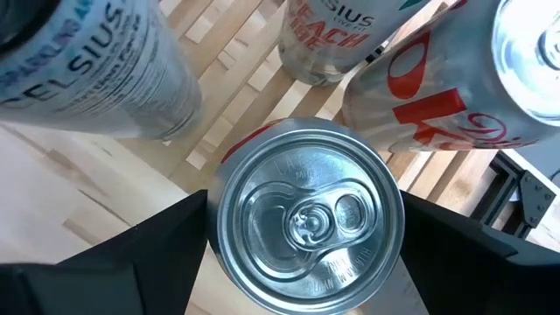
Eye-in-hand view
Seen from the camera, in which direction would pushing the silver can at pixel [306, 211] sideways never bring it nearer to the Coke can at pixel [458, 92]: right or left?
Answer: left
Would pushing the silver can at pixel [306, 211] to the left, as seen from the camera, move it toward the Coke can at pixel [458, 92]?
Answer: no
